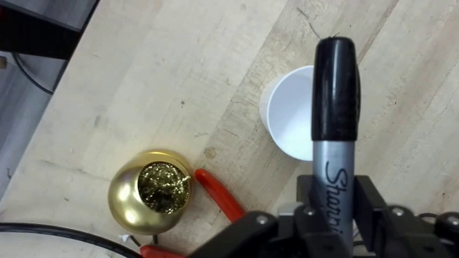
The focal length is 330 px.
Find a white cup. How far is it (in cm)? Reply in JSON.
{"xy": [285, 96], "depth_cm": 24.7}
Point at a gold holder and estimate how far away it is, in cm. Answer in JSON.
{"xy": [144, 221], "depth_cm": 26.7}
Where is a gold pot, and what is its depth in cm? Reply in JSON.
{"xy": [151, 185], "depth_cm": 27.0}
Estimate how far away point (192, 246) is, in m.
0.353
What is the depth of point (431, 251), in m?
0.097
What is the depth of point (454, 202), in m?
0.397
